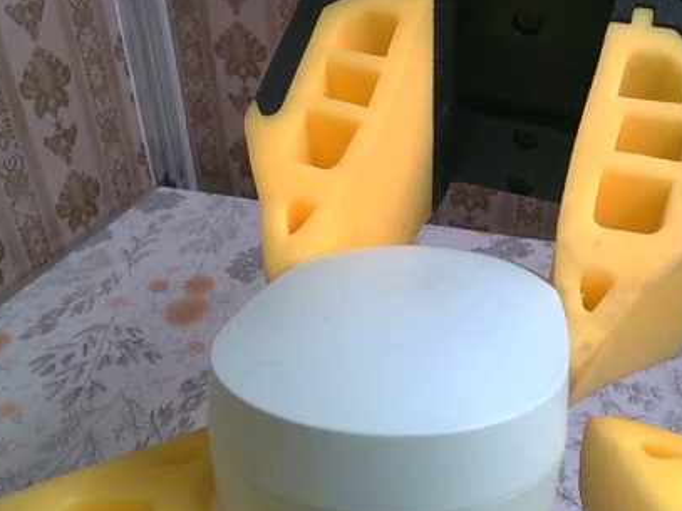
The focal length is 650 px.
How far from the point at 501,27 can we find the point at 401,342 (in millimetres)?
94

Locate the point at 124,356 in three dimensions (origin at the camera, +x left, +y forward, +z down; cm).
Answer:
(17.8, 56.9, 8.2)

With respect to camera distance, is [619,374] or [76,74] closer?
[619,374]

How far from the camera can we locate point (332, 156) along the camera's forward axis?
0.380 ft

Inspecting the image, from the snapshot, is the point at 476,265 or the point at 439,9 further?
the point at 439,9

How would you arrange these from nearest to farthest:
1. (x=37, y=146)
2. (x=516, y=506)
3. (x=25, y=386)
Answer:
(x=516, y=506), (x=25, y=386), (x=37, y=146)

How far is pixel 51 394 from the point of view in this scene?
1.760 feet

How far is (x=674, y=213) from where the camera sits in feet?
0.296

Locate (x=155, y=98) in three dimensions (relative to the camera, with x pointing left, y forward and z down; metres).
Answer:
(0.228, 0.821, -0.195)

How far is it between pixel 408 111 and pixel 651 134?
0.142 feet

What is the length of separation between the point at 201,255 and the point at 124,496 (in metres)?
0.631

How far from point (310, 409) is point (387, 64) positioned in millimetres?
70

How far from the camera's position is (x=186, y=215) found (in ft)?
2.522

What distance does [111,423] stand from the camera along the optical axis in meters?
0.506

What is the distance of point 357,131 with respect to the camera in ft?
0.357

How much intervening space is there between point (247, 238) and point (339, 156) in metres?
0.610

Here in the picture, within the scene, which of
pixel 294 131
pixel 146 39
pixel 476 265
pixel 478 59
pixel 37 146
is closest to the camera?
pixel 476 265

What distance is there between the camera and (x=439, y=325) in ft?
0.238

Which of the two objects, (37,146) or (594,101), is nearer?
(594,101)

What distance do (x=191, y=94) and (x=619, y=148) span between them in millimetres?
785

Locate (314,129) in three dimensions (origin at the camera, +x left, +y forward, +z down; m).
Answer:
(0.005, 0.114, -0.022)

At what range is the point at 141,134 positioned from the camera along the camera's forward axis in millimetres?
845

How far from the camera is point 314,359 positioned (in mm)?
68
